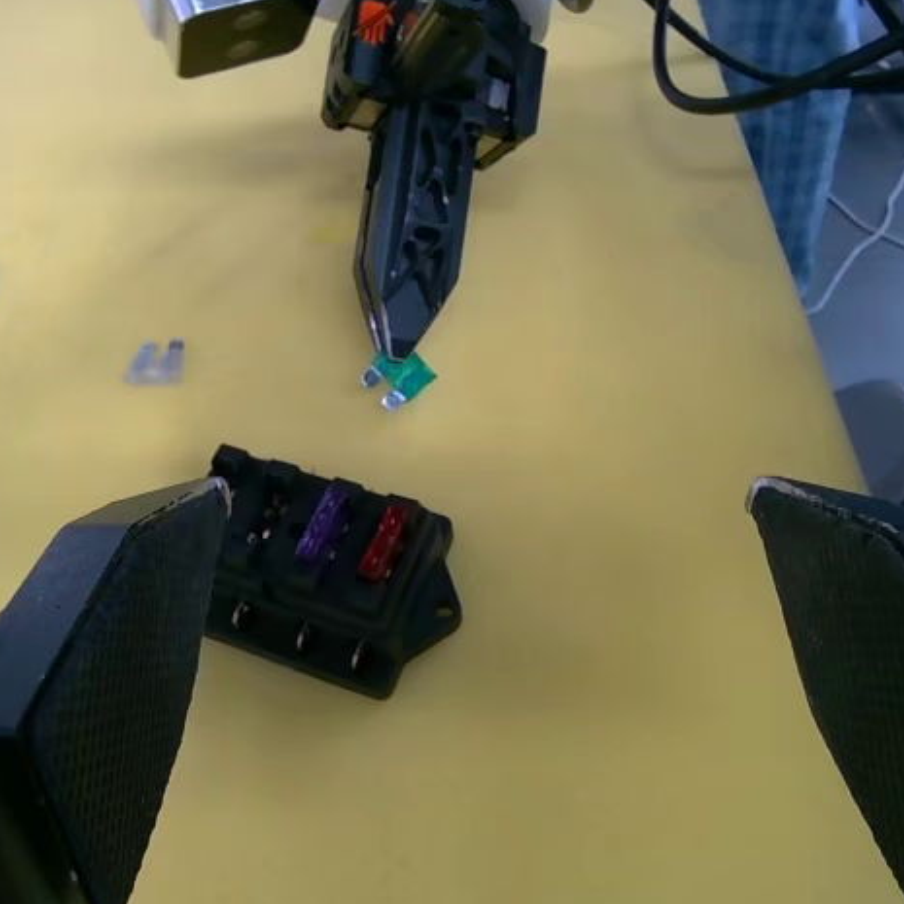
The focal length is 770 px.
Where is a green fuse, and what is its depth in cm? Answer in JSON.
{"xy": [409, 378], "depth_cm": 24.0}
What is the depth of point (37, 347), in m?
0.27
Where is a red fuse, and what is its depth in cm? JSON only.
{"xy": [385, 539], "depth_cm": 18.7}
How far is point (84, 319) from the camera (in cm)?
27.9
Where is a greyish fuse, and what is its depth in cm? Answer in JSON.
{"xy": [156, 362], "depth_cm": 26.1}
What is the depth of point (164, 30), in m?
0.21
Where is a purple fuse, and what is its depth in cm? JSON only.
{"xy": [325, 527], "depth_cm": 18.9}
